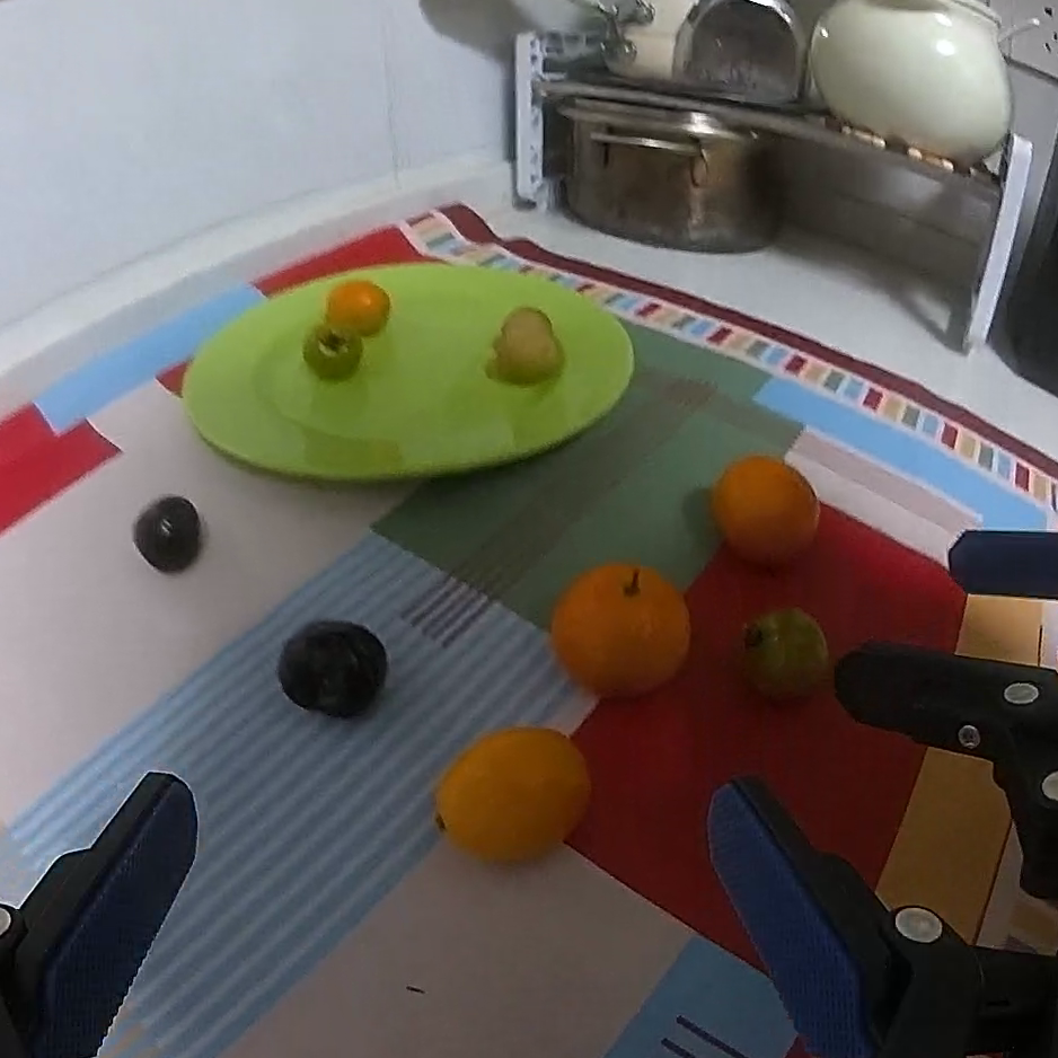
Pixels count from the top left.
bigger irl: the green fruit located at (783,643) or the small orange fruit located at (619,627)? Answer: The small orange fruit
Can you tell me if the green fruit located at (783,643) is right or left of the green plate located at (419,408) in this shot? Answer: Right
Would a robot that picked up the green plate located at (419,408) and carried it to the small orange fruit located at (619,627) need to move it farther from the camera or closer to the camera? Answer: Closer
